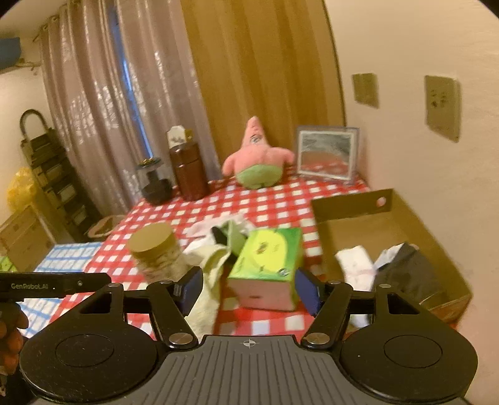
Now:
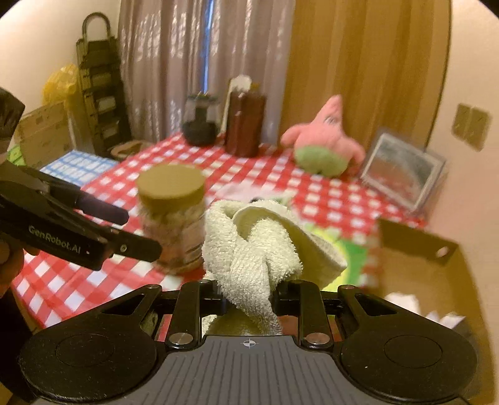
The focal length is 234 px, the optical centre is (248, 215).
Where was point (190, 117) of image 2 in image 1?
[145, 182]
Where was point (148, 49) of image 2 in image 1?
[86, 129]
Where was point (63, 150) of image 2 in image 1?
[46, 247]
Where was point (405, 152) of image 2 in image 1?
[323, 137]
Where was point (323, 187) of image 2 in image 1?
[269, 195]
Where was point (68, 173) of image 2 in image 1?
[60, 267]
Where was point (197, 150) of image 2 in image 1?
[161, 207]
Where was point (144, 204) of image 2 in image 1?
[138, 259]
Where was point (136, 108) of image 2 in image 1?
[94, 188]
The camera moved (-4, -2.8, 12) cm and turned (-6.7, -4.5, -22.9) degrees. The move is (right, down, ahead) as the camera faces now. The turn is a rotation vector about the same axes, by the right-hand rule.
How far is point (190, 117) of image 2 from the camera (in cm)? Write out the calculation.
In image 1: (145, 182)
Lens distortion: too large to triangulate
Estimated depth ≈ 69.3 cm
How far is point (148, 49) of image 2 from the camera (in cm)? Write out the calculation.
In image 1: (86, 129)
Lens distortion: too large to triangulate
Estimated depth ≈ 147.7 cm
